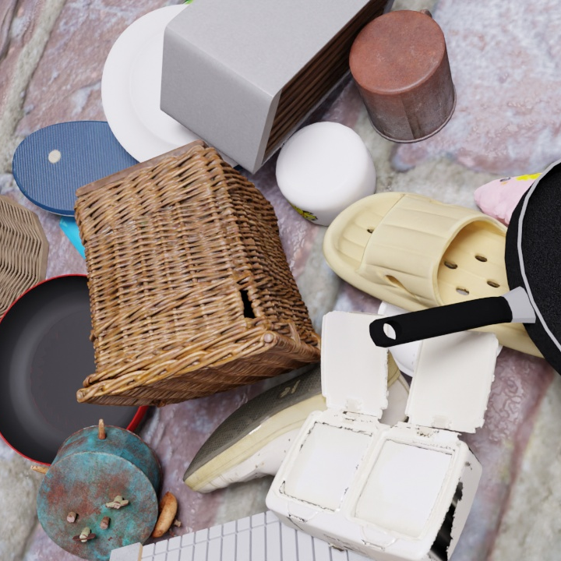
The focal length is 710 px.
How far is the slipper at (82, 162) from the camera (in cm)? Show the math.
Edge pixels: (21, 193), (108, 122)
True span across the view ≈ 13.0 cm
Span in the image = √((108 − 21)² + (193 − 122)²) = 112 px
Distance from the camera = focal length × true span ÷ span in the image = 710 × 13.0 ÷ 112 = 82.4 cm
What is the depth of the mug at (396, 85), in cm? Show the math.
Edge pixels: (402, 10), (402, 143)
True span across the view ≈ 13.1 cm
Span in the image = 143 − 10 = 133 px
Distance from the camera = focal length × true span ÷ span in the image = 710 × 13.1 ÷ 133 = 69.9 cm
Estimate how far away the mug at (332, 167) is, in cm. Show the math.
Edge pixels: (285, 198), (363, 142)
True span across the view ≈ 9.9 cm
Span in the image = √((363 − 285)² + (198 − 142)²) = 96 px
Distance from the camera = focal length × true span ÷ span in the image = 710 × 9.9 ÷ 96 = 73.2 cm
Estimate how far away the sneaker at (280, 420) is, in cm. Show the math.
Edge pixels: (183, 479), (409, 384)
True span across the view ≈ 22.9 cm
Span in the image = √((409 − 183)² + (479 − 384)²) = 245 px
Distance from the camera = focal length × true span ÷ span in the image = 710 × 22.9 ÷ 245 = 66.4 cm
